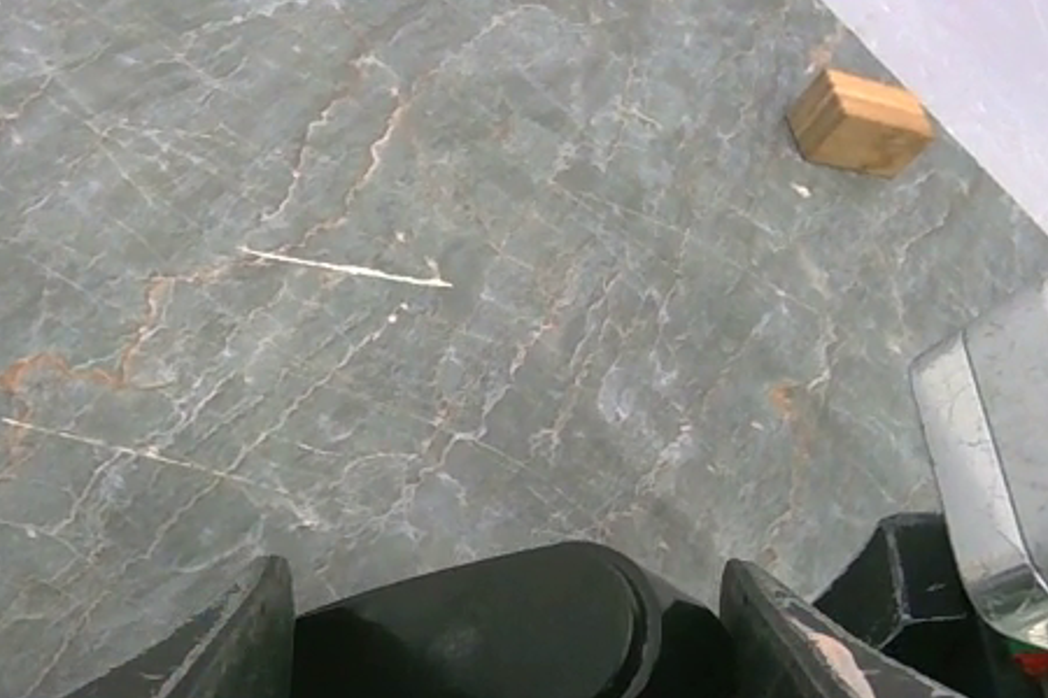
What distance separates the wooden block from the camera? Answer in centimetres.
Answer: ~45.0 cm.
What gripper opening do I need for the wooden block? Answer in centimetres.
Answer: ~3.7 cm.
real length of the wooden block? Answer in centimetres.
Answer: ~6.6 cm.
